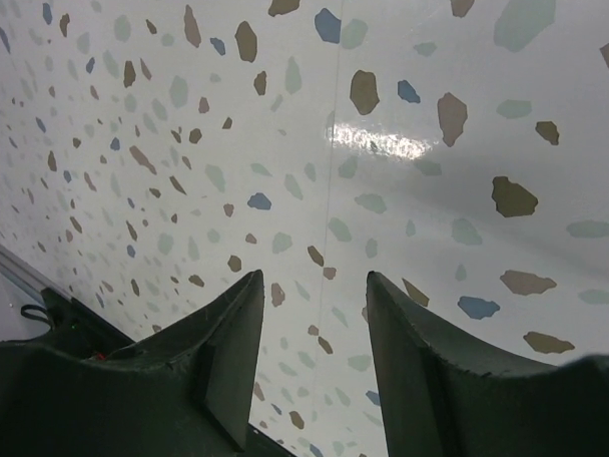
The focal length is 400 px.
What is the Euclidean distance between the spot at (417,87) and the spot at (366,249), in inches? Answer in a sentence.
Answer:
Measured in 3D, the distance from the spot at (417,87) to the spot at (366,249) is 3.3 inches.
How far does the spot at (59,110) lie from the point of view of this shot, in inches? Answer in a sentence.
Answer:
The spot at (59,110) appears at a camera distance of 13.5 inches.
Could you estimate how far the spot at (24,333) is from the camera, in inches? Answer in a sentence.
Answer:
The depth of the spot at (24,333) is 28.9 inches.
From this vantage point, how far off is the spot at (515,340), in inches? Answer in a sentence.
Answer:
The distance between the lens and the spot at (515,340) is 7.0 inches.
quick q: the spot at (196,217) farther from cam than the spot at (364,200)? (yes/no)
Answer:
yes
